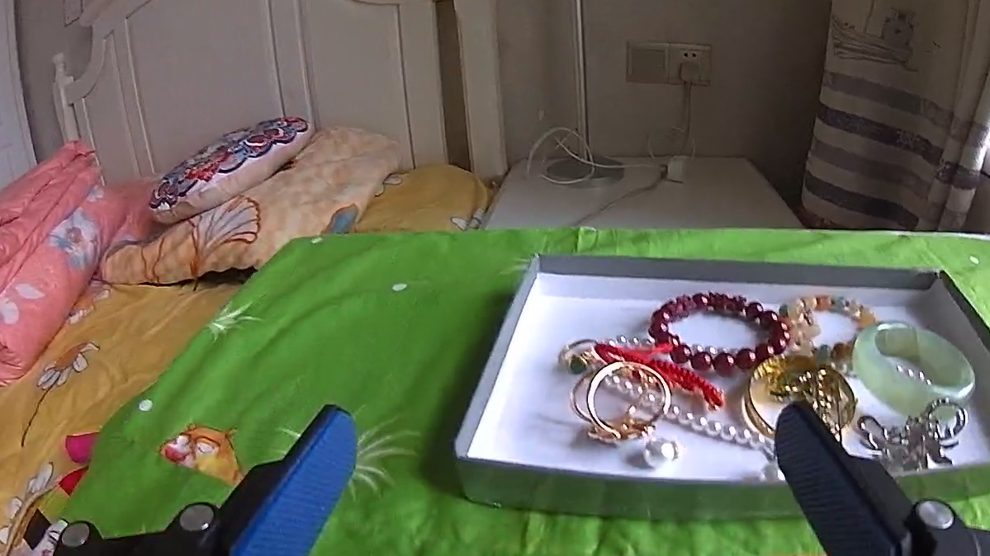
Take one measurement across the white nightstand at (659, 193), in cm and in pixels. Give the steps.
Actual size ≈ 51.4 cm
Edges: (497, 195), (776, 192)
Apparent size = √((776 - 497)² + (195 - 192)²) = 279 px
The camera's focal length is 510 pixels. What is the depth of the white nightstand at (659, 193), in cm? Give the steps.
Depth = focal length × actual size / apparent size = 510 × 51.4 / 279 = 94.0 cm
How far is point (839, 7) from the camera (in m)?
0.678
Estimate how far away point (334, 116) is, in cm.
102.3
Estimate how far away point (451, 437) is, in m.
0.234
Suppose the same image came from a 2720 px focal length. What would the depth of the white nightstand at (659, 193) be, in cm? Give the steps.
Depth = focal length × actual size / apparent size = 2720 × 51.4 / 279 = 501.1 cm
